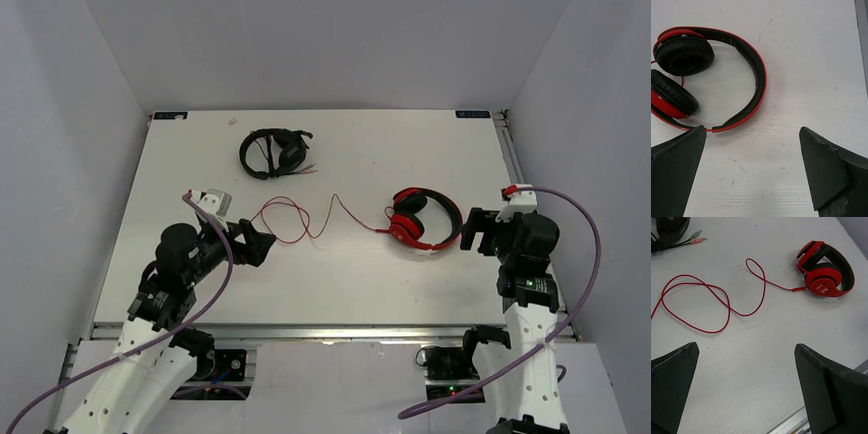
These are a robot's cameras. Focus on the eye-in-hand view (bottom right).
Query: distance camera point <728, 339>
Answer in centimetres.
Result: Its depth is about 36 centimetres.
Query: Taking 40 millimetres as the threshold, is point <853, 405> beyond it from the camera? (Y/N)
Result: Y
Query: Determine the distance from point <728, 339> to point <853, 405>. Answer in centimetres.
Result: It's about 31 centimetres.
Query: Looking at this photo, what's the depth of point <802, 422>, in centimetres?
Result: About 35 centimetres from the camera.
